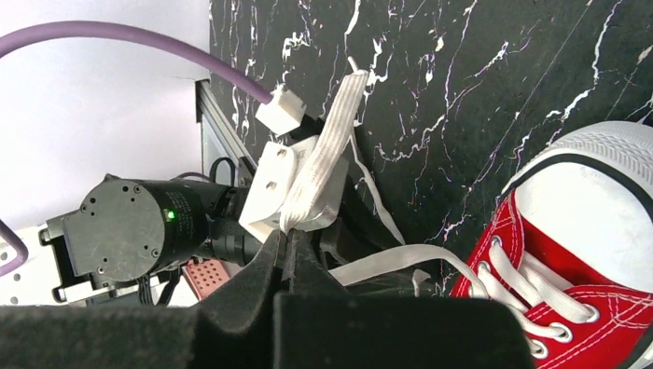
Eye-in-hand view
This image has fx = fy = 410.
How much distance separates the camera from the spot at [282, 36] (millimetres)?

The spot at [282, 36] sits about 438 mm away.

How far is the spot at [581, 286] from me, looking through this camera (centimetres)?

I'd estimate 17.4 cm.

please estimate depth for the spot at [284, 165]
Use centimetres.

About 19.6 cm from the camera.

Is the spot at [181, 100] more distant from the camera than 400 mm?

yes

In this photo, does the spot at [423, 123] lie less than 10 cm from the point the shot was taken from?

no

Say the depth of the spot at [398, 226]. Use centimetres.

Roughly 34.3 cm.

